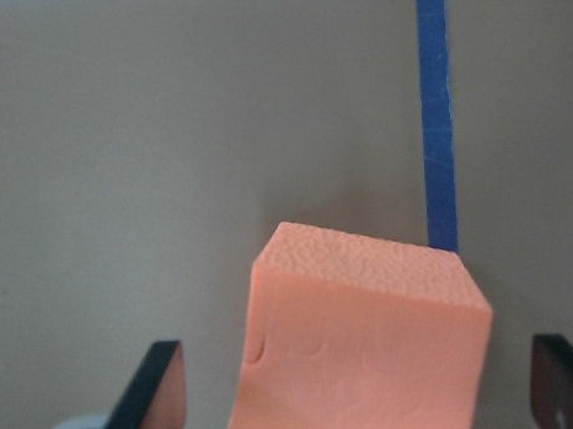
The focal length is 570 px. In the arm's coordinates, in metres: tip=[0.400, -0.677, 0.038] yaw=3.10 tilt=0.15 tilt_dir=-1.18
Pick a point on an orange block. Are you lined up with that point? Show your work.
Orange block: pixel (367, 328)
Going straight down, the gripper lands at: (353, 351)
Gap right in the image ≈ 0.003 m
Gap up in the image ≈ 0.014 m
Image right, in the arm's axes = (cos(yaw), sin(yaw)) = (cos(3.10), sin(3.10)) = (-0.999, 0.042)
Image up, in the arm's axes = (-sin(yaw), cos(yaw)) = (-0.042, -0.999)
Move = gap right × image right + gap up × image up = 0.003 × (-0.999, 0.042) + 0.014 × (-0.042, -0.999) = (-0.004, -0.014) m
Target = tip + move = (0.400, -0.677) + (-0.004, -0.014) = (0.396, -0.691) m
Length of the move = √((-0.004)² + (-0.014)²) = 0.015 m
Lined up (within 0.02 m)? 0.015 < 0.02, so yes
